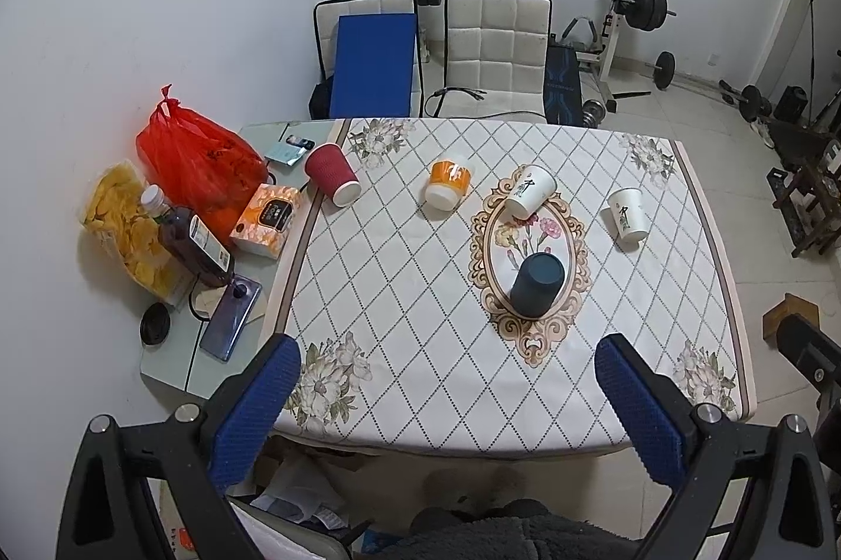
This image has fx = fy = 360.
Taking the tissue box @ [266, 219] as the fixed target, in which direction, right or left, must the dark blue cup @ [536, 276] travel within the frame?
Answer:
Left.
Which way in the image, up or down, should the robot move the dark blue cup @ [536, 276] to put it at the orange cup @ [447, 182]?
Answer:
Up.
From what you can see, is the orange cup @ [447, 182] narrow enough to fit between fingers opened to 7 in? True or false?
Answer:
True.
